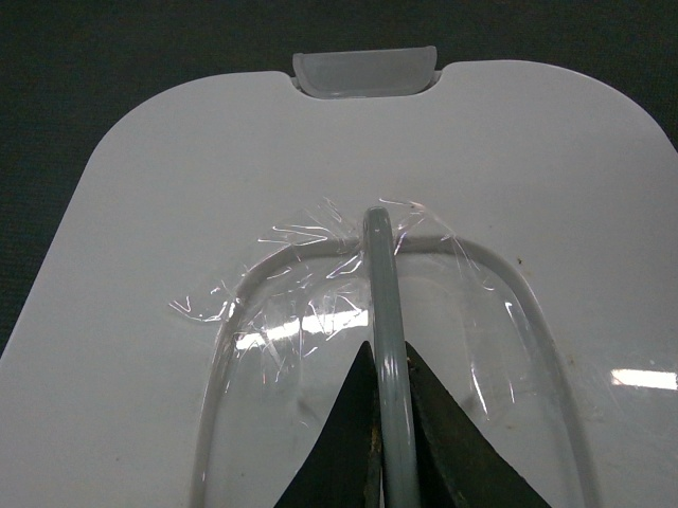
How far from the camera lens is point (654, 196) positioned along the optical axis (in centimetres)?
14.5

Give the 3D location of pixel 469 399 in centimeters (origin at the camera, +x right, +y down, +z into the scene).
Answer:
(3.3, 3.7, 11.6)

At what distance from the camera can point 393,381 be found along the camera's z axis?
76 mm

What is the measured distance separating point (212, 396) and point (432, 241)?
0.081 metres

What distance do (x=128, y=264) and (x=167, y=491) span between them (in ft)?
0.236

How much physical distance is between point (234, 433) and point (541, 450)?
0.262 ft

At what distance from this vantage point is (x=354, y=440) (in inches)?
2.63

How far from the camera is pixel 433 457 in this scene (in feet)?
0.210

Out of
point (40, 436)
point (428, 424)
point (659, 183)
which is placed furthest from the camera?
point (659, 183)

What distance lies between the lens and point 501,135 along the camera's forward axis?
15.9 cm

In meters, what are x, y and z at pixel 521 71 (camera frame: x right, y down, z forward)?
(0.072, -0.080, 0.177)

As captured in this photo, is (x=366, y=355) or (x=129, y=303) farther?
(x=129, y=303)

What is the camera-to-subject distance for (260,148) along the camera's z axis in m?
0.163

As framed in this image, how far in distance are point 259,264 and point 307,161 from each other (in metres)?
0.045

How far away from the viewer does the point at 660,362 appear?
0.372 ft

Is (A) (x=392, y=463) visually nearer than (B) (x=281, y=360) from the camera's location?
Yes

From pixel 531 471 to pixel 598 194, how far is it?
9.3 centimetres

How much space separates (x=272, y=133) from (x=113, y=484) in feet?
0.414

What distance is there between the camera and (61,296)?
0.448 ft

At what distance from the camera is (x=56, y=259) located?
5.68 inches

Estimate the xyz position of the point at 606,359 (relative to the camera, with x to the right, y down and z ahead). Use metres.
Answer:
(0.069, 0.025, 0.113)

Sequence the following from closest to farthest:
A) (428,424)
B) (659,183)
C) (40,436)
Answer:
(428,424) < (40,436) < (659,183)

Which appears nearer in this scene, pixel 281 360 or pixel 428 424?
pixel 428 424
